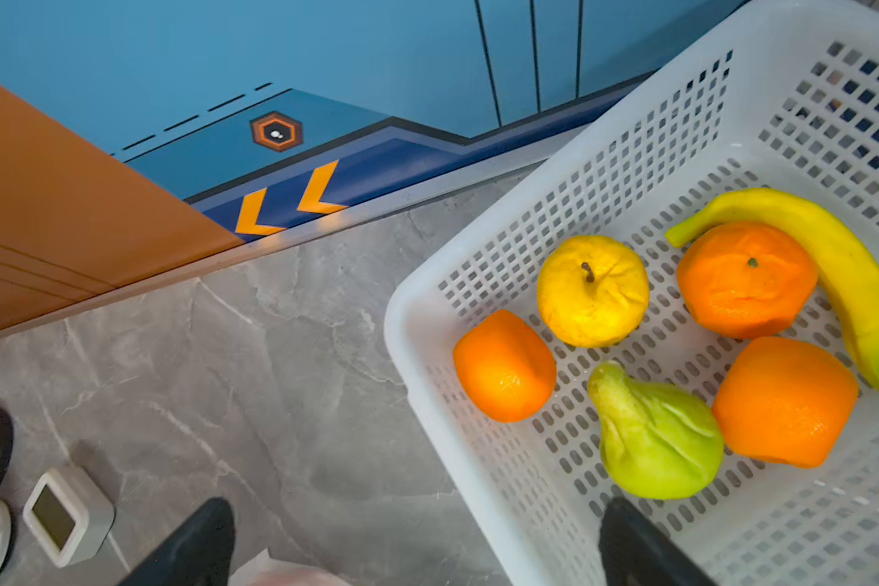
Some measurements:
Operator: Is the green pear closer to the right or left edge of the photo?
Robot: Right
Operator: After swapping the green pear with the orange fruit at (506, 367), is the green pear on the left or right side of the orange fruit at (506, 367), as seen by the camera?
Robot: Left
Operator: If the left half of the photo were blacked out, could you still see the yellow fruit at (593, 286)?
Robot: Yes
